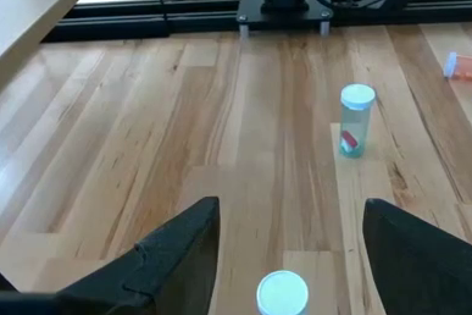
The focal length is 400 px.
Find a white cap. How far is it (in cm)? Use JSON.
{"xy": [281, 293], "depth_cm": 19.8}
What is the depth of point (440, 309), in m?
0.071
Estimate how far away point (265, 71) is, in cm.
46.4
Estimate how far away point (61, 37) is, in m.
0.554
